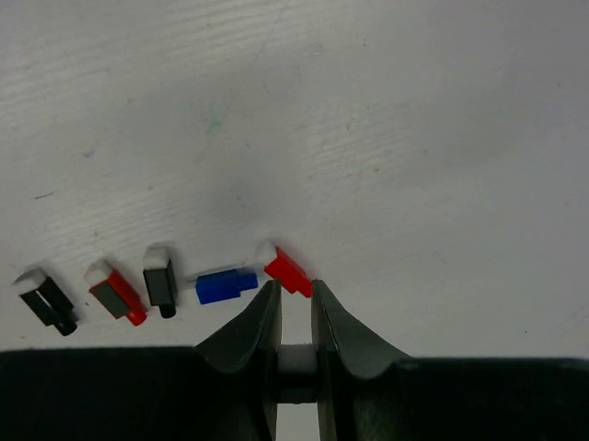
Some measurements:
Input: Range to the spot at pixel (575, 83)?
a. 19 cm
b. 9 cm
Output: a.
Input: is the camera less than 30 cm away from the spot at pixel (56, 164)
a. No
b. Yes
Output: b.
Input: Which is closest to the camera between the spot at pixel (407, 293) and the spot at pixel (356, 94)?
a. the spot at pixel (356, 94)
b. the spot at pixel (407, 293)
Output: a.
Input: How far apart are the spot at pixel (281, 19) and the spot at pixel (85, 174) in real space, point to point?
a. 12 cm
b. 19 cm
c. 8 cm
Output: a.
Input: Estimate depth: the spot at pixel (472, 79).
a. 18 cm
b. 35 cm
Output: a.
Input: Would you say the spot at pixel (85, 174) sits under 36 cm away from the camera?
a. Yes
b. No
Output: a.
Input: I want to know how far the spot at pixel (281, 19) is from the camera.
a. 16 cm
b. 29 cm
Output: a.
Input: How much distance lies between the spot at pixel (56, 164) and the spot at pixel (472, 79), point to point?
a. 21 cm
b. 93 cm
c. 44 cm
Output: a.
